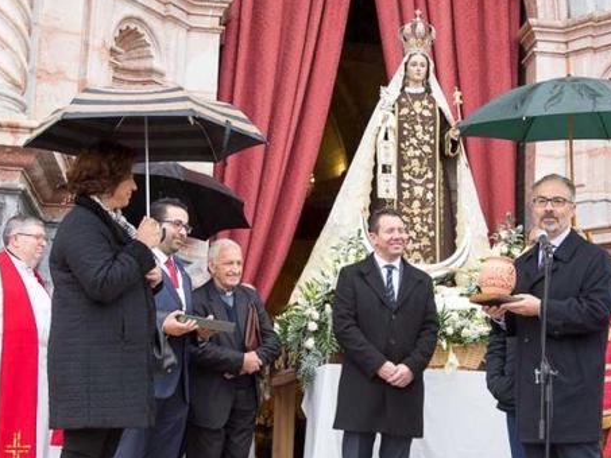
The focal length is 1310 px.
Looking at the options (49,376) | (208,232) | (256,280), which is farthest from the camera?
(256,280)

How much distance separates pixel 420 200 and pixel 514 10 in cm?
230

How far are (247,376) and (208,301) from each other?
0.46 m

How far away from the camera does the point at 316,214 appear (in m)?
15.0

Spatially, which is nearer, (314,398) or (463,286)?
(314,398)

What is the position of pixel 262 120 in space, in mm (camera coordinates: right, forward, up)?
(-317, 9771, 801)

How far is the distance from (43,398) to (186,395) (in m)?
0.64

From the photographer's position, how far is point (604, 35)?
31.7ft

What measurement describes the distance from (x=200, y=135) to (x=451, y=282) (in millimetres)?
3130

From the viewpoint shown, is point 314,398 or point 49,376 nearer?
point 49,376

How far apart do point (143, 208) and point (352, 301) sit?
5.55 feet

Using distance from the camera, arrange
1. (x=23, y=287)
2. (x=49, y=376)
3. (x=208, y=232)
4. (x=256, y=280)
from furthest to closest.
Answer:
(x=256, y=280) → (x=208, y=232) → (x=23, y=287) → (x=49, y=376)

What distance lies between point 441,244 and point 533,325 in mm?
3748

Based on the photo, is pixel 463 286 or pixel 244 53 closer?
pixel 463 286

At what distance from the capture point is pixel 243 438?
6683 millimetres

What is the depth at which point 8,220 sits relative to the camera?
6570mm

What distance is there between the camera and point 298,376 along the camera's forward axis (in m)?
6.94

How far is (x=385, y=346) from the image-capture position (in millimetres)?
5898

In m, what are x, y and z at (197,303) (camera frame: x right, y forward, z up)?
(-0.53, 6.51, -0.37)

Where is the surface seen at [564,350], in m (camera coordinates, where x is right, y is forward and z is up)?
(0.96, 4.84, -0.45)

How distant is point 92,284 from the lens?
4381 mm

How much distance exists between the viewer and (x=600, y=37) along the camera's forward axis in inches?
381

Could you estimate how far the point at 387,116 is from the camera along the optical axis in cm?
889
